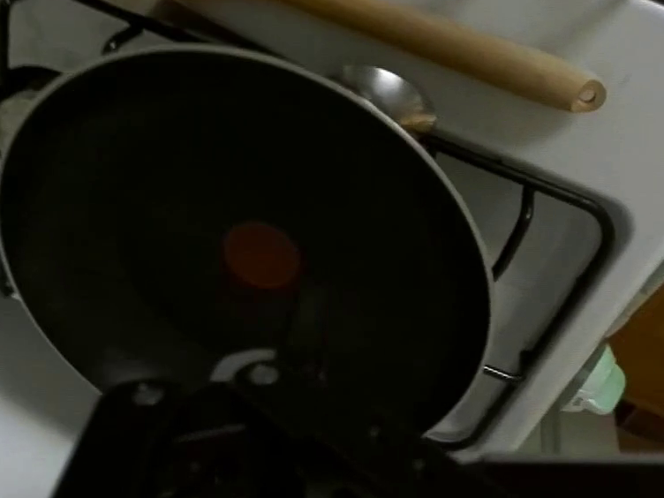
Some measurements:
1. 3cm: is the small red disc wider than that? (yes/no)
yes
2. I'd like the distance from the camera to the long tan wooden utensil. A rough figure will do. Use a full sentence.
The long tan wooden utensil sits 31cm from the camera.
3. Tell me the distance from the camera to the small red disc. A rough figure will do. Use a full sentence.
The small red disc lies at roughly 37cm from the camera.
